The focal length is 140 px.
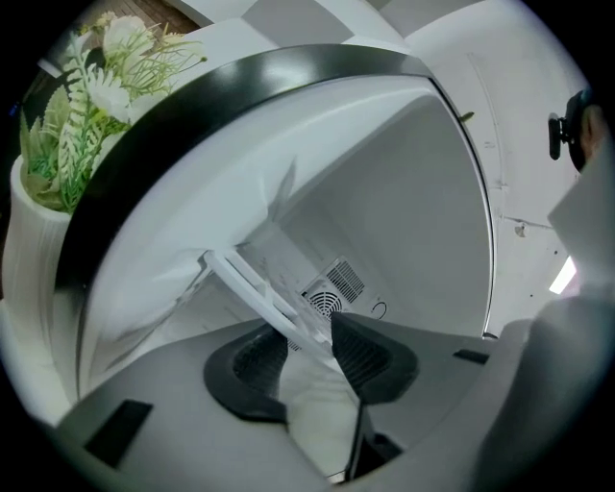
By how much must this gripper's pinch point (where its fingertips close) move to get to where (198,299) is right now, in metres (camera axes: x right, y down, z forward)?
(-0.190, 0.040, 0.089)

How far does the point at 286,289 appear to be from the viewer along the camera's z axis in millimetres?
237

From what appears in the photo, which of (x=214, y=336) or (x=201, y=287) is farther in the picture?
(x=201, y=287)

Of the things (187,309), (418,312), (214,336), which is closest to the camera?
(214,336)

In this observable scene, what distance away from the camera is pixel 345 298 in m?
0.269

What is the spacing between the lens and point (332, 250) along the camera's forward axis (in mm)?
254

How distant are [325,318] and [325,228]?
0.165m

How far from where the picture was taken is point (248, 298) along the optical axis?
67mm

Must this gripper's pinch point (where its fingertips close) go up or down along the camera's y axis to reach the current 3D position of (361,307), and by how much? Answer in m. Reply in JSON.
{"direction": "down", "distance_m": 0.081}

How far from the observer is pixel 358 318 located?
0.080 m

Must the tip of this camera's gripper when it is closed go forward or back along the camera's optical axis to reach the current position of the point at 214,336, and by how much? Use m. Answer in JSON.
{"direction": "back", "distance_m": 0.053}

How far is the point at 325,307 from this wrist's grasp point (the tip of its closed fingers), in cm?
15.7

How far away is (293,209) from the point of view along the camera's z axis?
230 millimetres

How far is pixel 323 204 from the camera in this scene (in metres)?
0.240

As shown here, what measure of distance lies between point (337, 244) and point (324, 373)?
300mm

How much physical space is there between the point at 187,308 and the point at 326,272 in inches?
9.96

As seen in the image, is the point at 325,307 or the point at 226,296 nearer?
the point at 226,296

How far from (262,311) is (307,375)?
32.5cm

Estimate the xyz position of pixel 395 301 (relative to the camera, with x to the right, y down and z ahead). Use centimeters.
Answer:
(20.2, 13.3, 29.2)

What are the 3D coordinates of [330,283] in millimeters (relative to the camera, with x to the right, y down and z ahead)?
(40, 73, 256)

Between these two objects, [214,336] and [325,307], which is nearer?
[214,336]

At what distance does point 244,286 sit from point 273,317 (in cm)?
2.3

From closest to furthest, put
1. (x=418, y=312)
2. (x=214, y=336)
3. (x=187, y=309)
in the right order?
1. (x=214, y=336)
2. (x=187, y=309)
3. (x=418, y=312)

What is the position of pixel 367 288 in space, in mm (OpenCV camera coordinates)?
(124, 94, 281)

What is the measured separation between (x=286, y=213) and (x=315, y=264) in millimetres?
99

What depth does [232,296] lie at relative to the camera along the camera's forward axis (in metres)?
0.216

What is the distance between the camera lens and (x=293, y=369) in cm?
25.2
